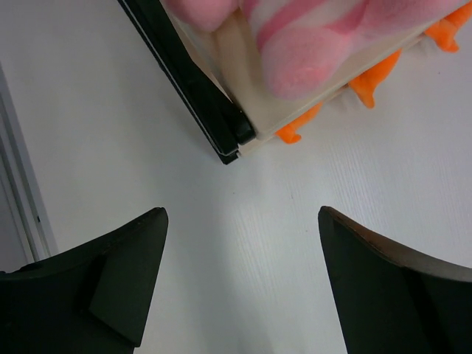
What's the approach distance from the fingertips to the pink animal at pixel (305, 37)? 5.7 centimetres
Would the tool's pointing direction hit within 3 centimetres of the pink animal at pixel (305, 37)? No
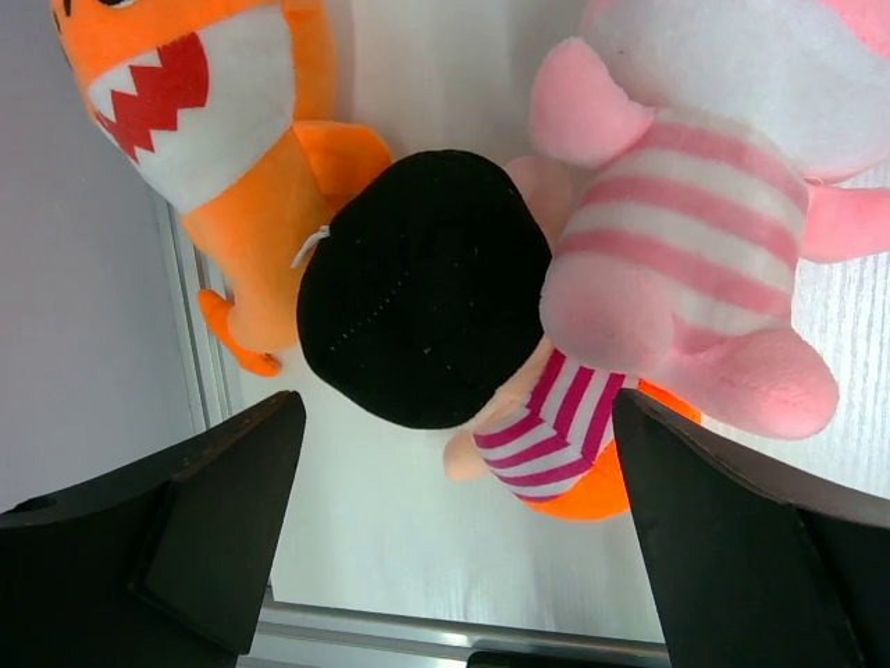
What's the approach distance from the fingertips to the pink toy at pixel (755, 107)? 7.5 centimetres
